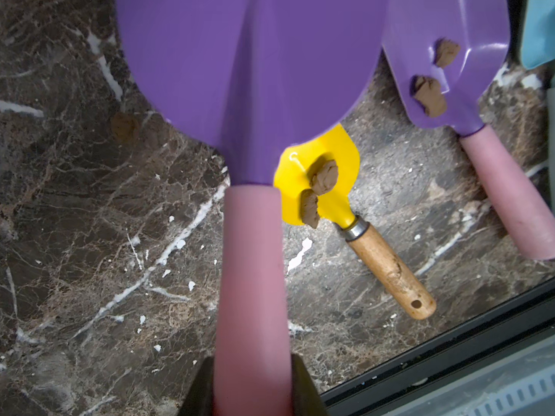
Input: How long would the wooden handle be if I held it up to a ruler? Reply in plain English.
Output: About 0.077 metres, I think.
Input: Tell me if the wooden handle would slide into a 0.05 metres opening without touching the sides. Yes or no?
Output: Yes
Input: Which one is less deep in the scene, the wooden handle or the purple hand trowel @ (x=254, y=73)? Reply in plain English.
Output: Pretty sure it's the purple hand trowel.
